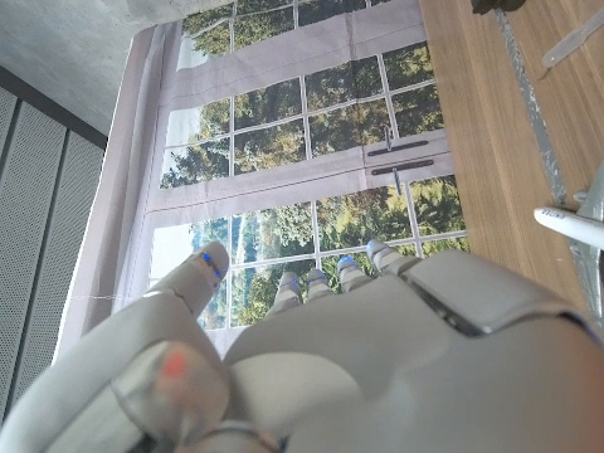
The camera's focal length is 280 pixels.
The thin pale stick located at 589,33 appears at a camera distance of 22 centimeters.
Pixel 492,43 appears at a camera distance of 36 centimeters.
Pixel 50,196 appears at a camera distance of 126 centimeters.
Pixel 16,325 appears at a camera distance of 109 centimeters.
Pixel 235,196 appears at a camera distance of 67 centimeters.
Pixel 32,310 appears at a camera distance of 114 centimeters.
